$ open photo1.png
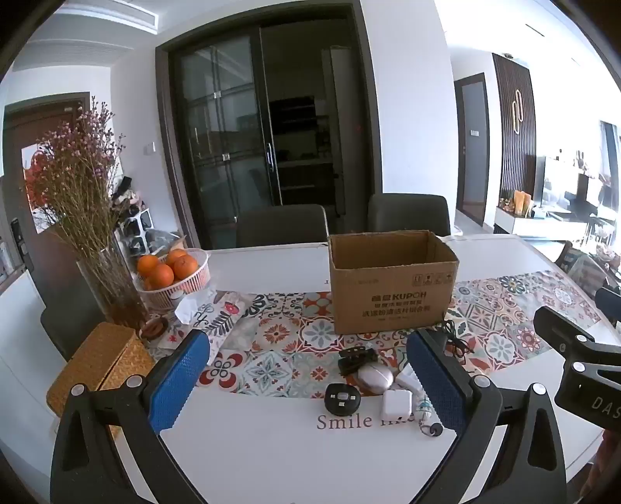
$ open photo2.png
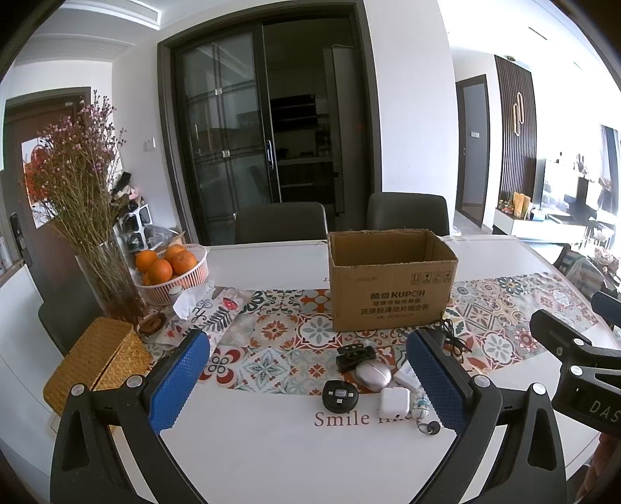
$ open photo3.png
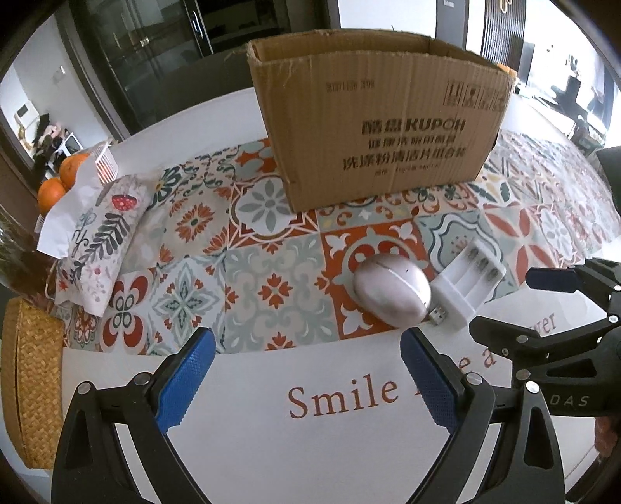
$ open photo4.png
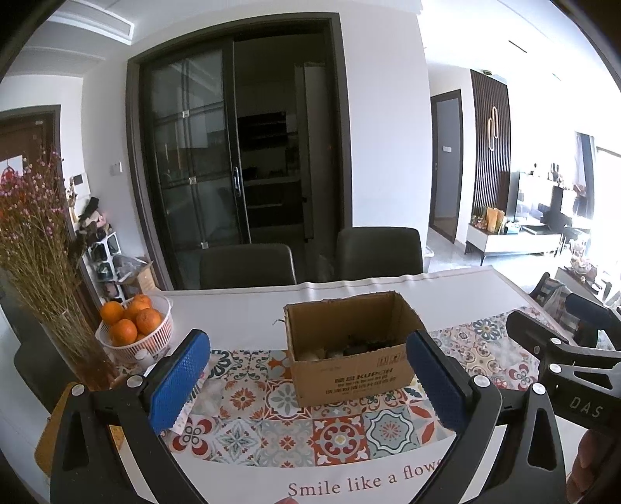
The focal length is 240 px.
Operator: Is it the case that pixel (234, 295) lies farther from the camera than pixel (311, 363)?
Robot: Yes.
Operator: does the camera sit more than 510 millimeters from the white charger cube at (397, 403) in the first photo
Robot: No.
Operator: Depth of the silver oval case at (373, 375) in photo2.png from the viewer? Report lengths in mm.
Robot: I'd estimate 329 millimeters.
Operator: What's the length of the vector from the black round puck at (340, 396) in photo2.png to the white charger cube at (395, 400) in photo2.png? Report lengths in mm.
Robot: The distance is about 81 millimeters.
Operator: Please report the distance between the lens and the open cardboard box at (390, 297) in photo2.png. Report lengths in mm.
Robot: Maybe 396 millimeters.
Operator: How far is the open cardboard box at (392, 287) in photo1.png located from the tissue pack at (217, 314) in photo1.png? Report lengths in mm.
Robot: About 341 millimeters apart.
